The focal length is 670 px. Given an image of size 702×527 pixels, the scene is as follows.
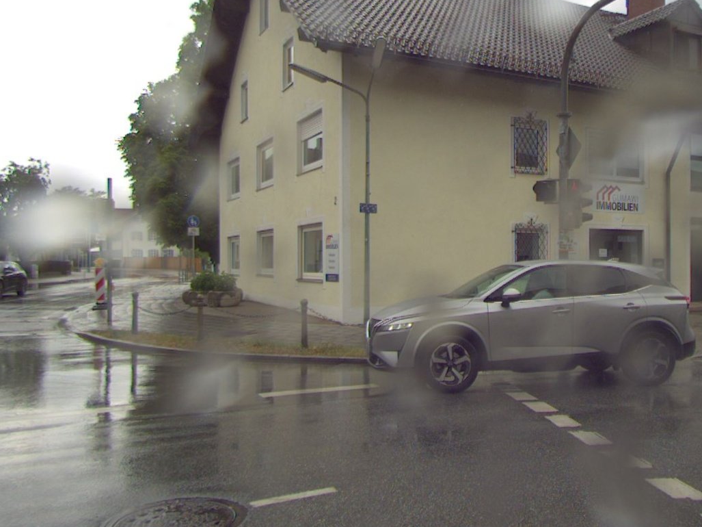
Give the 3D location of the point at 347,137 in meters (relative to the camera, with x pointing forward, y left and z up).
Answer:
(15.73, 0.06, 2.82)

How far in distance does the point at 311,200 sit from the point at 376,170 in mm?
2103

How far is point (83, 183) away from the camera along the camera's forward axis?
22.2 metres

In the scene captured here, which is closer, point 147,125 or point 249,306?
point 249,306

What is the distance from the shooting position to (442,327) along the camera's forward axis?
8.07 meters

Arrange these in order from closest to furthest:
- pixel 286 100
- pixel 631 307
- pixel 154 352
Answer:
pixel 631 307 < pixel 154 352 < pixel 286 100

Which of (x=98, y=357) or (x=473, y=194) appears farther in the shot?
(x=98, y=357)

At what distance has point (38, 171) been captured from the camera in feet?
205

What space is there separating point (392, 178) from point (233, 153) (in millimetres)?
10854

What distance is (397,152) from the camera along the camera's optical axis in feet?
53.2

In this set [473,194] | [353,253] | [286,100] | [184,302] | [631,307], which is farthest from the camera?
[184,302]

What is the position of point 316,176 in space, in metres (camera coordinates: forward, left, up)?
(16.85, 0.82, 2.05)

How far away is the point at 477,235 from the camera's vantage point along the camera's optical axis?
1710cm

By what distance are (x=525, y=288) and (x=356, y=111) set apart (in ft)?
28.6

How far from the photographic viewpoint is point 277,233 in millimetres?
19931

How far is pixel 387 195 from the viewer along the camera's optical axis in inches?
635

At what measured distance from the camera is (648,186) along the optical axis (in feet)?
63.8

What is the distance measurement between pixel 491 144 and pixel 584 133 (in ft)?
11.0

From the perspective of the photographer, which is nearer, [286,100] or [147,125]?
[286,100]

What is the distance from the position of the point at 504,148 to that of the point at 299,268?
20.8 feet

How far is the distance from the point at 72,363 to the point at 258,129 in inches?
356

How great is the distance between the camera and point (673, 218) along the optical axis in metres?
19.9

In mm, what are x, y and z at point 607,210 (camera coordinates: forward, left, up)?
(18852, -7459, 1483)
